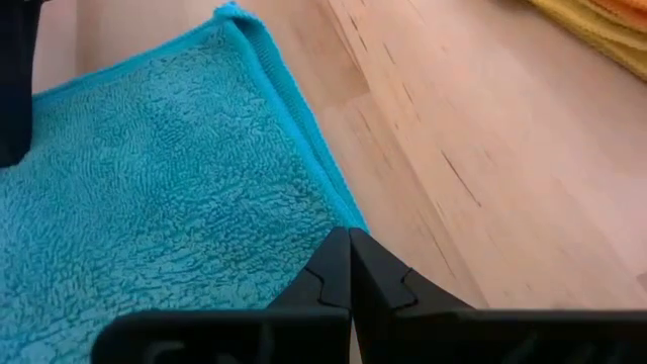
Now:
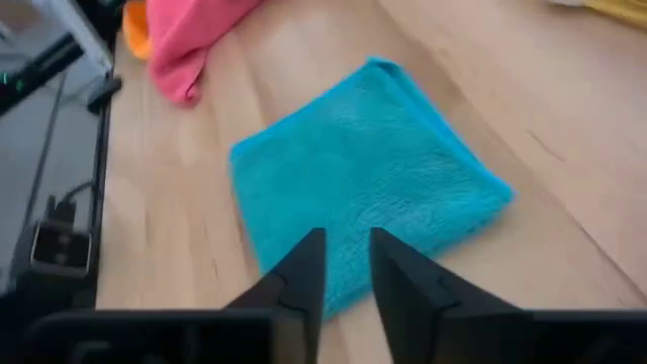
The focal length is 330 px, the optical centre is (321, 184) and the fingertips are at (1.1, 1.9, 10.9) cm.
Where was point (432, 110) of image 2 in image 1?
[306, 111]
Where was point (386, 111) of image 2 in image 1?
[236, 99]
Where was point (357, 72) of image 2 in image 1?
[203, 26]
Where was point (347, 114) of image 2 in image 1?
[175, 90]
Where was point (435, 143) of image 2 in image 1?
[298, 167]
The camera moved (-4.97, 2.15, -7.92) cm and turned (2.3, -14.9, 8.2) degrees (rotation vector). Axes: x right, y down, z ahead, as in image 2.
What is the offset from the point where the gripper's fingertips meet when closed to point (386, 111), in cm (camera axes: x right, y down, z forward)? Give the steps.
Same point in image 1: (236, 99)
Lens distortion: small
With the camera's turn undone = (236, 99) rotated by (-2.3, 14.9, -8.2) degrees = (314, 122)
Shift in x = 314 − 386 = -72 px
Pixels from centre = 314 − 321 = -7 px
Depth = (focal length × move right − pixels from centre × move ahead) ÷ shift = (330 × (-4.97) − (-7) × (-7.92)) ÷ (-72) = (-1640.1 − 55.44) ÷ (-72) = -1695.54 ÷ (-72) = 23.5 cm
Right of the camera = (x − centre x) × depth ÷ focal length = (386 − 321) × 23.5 ÷ 330 = 4.6 cm
Down from the camera = (y − centre y) × depth ÷ focal length = (111 − 184) × 23.5 ÷ 330 = -5.2 cm
Offset = (right, down, depth) − fingertips = (4.6, -5.2, 23.5) − (1.1, 1.9, 10.9) = (3.5, -7.1, 12.6) cm
Between the fingers? no
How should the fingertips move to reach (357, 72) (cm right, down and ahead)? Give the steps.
Same point in image 1: (203, 26)
Lens distortion: small
With the camera's turn undone = (203, 26) rotated by (-2.3, 14.9, -8.2) degrees = (276, 62)
Shift in x = 276 − 357 = -81 px
Pixels from centre = 276 − 321 = -45 px
Depth = (focal length × move right − pixels from centre × move ahead) ÷ shift = (330 × (-4.97) − (-45) × (-7.92)) ÷ (-81) = (-1640.1 − 356.4) ÷ (-81) = -1996.5 ÷ (-81) = 24.6 cm
Right of the camera = (x − centre x) × depth ÷ focal length = (357 − 321) × 24.6 ÷ 330 = 2.7 cm
Down from the camera = (y − centre y) × depth ÷ focal length = (72 − 184) × 24.6 ÷ 330 = -8.3 cm
Offset = (right, down, depth) − fingertips = (2.7, -8.3, 24.6) − (1.1, 1.9, 10.9) = (1.6, -10.2, 13.7) cm
Between the fingers? no
